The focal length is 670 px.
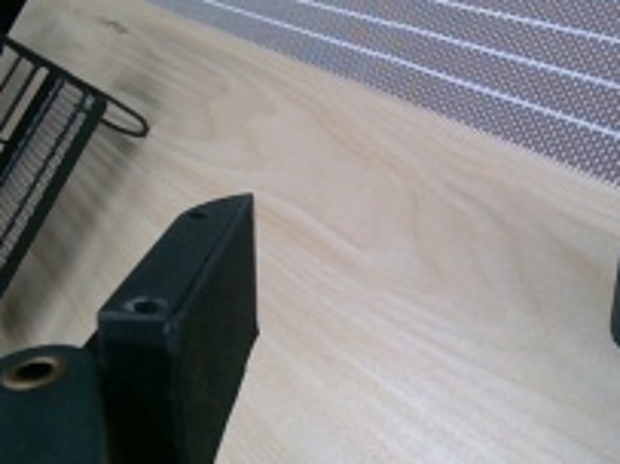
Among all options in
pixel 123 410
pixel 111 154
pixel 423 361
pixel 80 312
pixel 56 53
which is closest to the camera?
pixel 123 410

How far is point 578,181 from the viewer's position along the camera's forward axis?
170 millimetres

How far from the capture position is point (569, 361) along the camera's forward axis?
0.518 ft

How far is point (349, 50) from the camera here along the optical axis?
25.2 centimetres

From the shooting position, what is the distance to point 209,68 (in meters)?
0.319

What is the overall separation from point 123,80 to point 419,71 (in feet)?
0.695

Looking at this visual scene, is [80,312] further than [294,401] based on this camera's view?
Yes

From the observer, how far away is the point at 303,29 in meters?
0.278

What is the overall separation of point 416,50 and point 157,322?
18.0cm

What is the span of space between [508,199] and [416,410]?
0.209 ft

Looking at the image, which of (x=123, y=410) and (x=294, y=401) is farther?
(x=294, y=401)

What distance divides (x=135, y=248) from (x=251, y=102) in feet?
0.284

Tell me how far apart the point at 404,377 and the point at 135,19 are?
0.295m

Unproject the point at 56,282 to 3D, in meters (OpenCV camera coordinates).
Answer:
(-0.128, 0.025, 0.353)

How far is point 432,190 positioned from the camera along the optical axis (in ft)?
0.669

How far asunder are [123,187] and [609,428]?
0.256 metres

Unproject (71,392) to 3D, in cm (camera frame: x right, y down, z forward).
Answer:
(-2.3, 1.5, 6.7)

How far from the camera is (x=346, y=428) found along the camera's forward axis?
0.649ft

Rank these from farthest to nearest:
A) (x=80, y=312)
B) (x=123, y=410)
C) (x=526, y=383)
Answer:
(x=80, y=312), (x=526, y=383), (x=123, y=410)

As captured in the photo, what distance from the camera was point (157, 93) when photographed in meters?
0.347

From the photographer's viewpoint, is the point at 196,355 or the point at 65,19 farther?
the point at 65,19

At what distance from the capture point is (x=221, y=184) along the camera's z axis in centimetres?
28.2

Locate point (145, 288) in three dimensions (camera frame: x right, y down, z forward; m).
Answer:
(-0.018, 0.006, 0.076)
